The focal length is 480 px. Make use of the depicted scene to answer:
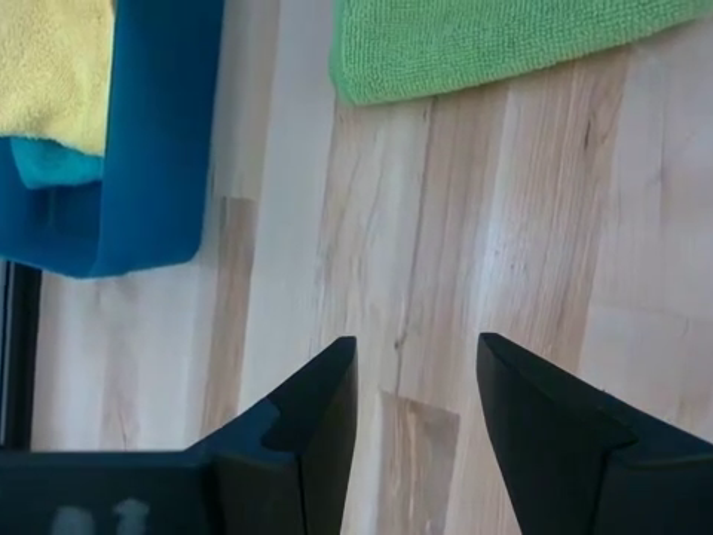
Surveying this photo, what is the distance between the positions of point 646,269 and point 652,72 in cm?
7.2

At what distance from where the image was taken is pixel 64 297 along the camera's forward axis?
37.7cm

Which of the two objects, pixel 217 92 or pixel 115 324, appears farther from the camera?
pixel 115 324

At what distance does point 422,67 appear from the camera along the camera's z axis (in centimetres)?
20.0

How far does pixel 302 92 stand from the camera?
0.838ft

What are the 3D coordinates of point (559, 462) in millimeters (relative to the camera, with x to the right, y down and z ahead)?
(29, 28, 67)

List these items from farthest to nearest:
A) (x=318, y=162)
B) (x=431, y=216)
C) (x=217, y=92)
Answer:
(x=217, y=92) > (x=318, y=162) > (x=431, y=216)

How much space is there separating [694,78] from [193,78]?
0.784ft

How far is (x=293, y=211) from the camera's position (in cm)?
25.8

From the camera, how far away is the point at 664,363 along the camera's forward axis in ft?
0.556

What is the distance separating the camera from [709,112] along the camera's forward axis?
0.162m

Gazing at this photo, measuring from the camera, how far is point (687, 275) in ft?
0.544

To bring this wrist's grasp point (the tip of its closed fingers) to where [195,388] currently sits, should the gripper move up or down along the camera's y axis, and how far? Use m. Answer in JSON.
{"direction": "down", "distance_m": 0.055}

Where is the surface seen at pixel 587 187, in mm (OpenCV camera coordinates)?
(89, -31, 183)

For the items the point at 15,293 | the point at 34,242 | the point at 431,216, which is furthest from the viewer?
the point at 15,293

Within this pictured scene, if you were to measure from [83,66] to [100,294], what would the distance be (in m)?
0.155

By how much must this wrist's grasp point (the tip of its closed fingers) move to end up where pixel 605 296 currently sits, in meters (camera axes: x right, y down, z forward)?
(0.082, -0.009, 0.071)

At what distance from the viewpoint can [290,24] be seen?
0.851 feet

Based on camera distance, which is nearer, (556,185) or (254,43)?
(556,185)

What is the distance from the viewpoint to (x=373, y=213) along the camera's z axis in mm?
233

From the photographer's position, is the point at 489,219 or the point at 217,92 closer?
the point at 489,219

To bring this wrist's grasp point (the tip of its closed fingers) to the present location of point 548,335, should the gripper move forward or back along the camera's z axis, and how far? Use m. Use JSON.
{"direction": "forward", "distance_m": 0.081}

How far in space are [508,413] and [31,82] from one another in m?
0.343

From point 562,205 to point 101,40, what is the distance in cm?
27.0

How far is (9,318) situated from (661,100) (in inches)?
17.98

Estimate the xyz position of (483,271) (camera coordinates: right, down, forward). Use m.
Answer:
(0.054, 0.002, 0.204)

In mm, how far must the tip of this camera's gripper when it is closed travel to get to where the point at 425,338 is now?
112
